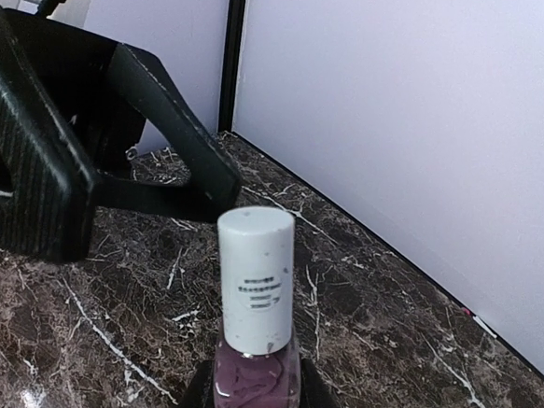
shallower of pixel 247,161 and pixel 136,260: Pixel 136,260.
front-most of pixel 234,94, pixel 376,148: Pixel 376,148.
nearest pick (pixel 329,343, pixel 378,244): Pixel 329,343.
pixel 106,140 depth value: 110mm.
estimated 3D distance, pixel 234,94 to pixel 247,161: 224mm.
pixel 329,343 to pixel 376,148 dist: 365mm.
